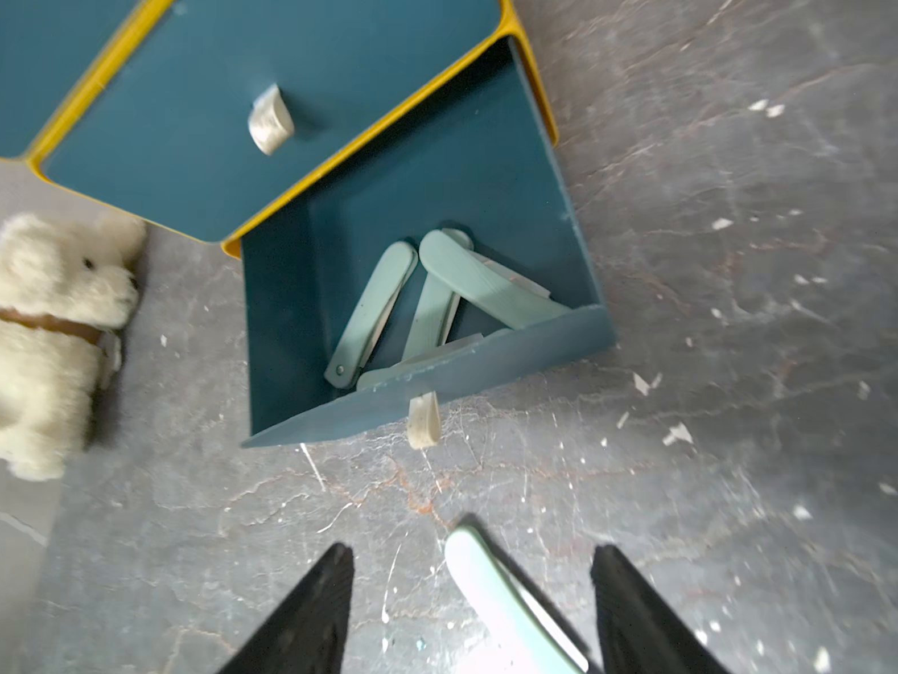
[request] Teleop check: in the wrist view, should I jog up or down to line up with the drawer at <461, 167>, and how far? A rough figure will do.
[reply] 7 cm up
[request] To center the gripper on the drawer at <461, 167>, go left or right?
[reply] left
